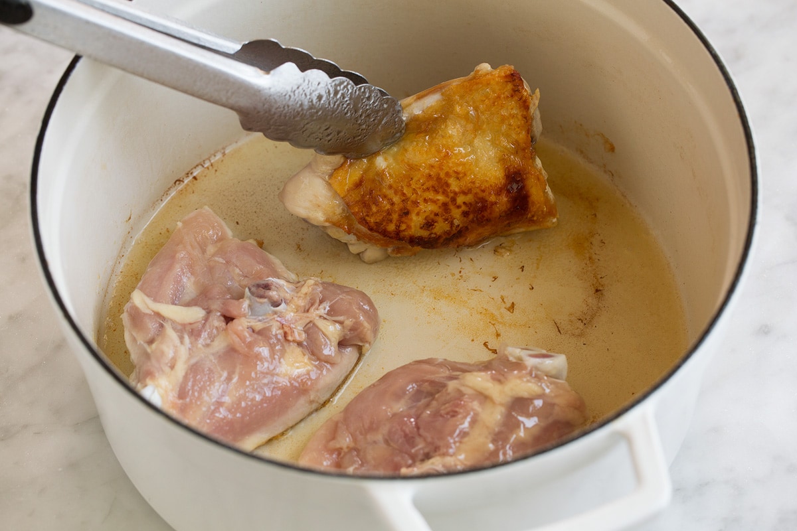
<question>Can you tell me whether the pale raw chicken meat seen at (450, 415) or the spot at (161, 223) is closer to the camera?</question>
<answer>the pale raw chicken meat seen at (450, 415)</answer>
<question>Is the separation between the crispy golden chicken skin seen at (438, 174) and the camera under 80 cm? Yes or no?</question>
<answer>yes</answer>
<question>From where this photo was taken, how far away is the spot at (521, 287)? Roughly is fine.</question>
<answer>56 cm</answer>
